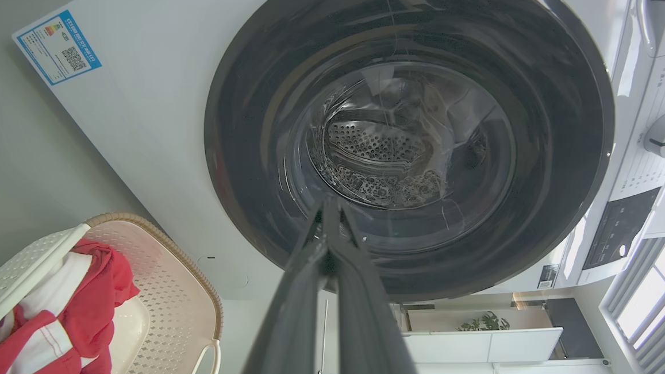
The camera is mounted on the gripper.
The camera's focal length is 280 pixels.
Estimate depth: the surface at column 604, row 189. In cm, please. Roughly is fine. Looks like 37 centimetres.
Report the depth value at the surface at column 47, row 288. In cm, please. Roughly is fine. 29 centimetres, roughly.
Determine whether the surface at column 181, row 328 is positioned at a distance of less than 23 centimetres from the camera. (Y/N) N.
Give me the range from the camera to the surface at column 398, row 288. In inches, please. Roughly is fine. That's 19 inches.
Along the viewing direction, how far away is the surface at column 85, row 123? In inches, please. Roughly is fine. It's about 16 inches away.
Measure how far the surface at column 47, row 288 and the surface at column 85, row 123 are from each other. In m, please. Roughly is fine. roughly 0.24 metres
